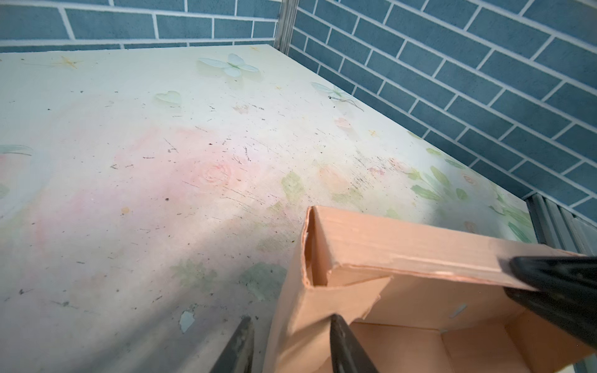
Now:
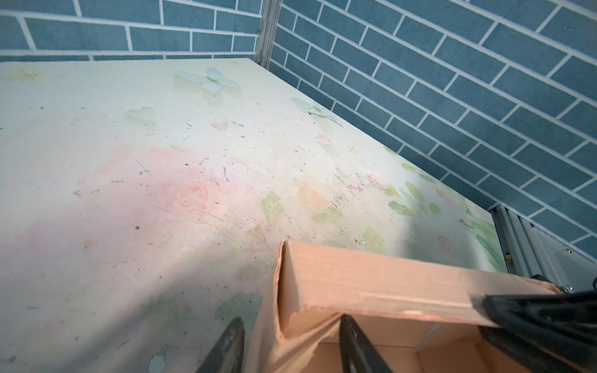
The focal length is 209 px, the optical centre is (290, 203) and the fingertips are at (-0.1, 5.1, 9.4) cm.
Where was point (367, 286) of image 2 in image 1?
[396, 248]
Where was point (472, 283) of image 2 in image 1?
[503, 251]
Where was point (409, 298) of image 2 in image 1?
[439, 261]
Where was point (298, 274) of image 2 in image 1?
[328, 235]
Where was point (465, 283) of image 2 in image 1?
[495, 250]
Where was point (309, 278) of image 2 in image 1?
[339, 239]
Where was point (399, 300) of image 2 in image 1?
[428, 262]
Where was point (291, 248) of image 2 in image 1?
[320, 212]
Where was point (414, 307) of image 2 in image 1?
[445, 269]
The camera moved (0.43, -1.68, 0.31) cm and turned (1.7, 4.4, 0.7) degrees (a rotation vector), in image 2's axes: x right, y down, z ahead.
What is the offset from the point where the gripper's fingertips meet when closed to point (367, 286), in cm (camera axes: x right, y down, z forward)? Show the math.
Same point in image 1: (396, 248)
Lens distortion: small, but non-square pixels can throw off triangulation
Depth by eye ~ 9.3 cm
Right of the camera ~ 3.4 cm
Down from the camera ~ 3.4 cm
From the fingertips = (right, down, depth) - fingertips = (3.4, 3.4, 9.3) - (-0.1, 5.1, 9.4) = (3.5, -1.7, -0.1) cm
Between the fingers? maybe
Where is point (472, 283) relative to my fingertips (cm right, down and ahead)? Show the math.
Same point in image 1: (503, 251)
Lens distortion: small
Without the rotation = (503, 251) rotated by (-1.7, -4.4, -0.7) degrees = (474, 252)
Shift in y = 252 - 283 = -31 px
Pixels from centre = 252 - 203 = 49 px
Depth = (focal length * move down - pixels from centre * move ahead) / shift = (209 * (-1.68) - 49 * 0.31) / (-31) = (-351.12 - 15.19) / (-31) = -366.31 / (-31) = 11.8 cm
Right of the camera ~ 10.3 cm
Down from the camera ~ 4.2 cm
From the fingertips = (right, down, depth) - fingertips = (10.3, 4.2, 11.8) - (-0.1, 5.1, 9.4) = (10.4, -0.9, 2.4) cm
Between the fingers? no
